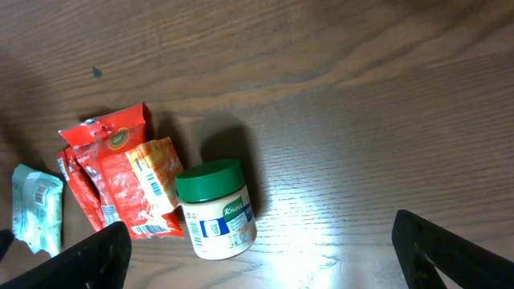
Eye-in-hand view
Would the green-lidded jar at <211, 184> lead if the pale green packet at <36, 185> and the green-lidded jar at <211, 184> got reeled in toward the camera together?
yes
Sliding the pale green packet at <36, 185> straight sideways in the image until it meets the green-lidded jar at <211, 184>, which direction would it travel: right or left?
right
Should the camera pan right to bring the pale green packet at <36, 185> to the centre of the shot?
no
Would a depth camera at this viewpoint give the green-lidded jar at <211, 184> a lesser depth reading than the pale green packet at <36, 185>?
yes
